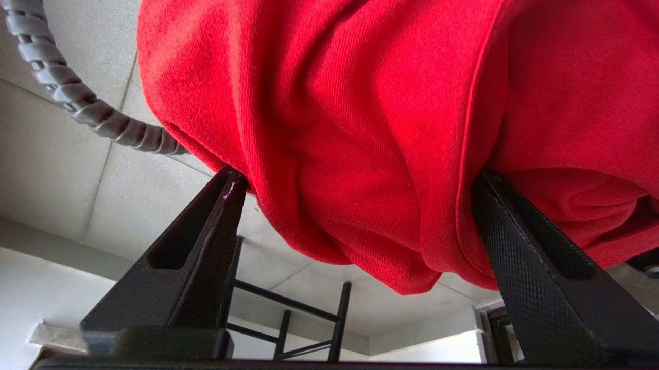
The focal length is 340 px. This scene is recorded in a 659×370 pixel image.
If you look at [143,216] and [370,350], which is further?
[370,350]

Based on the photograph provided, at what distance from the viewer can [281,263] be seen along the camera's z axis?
104.8 cm

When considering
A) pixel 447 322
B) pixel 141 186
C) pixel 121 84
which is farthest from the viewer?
pixel 447 322

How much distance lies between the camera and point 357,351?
4.442 feet

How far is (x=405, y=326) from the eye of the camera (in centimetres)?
124.0

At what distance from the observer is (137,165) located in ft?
2.48

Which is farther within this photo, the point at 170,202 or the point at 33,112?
the point at 170,202

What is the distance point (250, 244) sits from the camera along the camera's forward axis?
3.191ft

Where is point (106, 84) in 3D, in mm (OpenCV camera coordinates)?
(-396, -181, 599)

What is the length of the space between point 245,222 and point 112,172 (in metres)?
0.33

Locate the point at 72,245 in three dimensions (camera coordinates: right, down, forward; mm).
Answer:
(-763, 176, 1003)

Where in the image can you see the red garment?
(361, 128)

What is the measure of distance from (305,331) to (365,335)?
258 millimetres

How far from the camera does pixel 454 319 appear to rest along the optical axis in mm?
1052

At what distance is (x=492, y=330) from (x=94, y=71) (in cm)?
111.5

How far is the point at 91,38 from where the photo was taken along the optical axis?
53.8 centimetres

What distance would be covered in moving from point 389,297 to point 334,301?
0.21m

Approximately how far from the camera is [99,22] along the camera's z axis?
51.9 cm
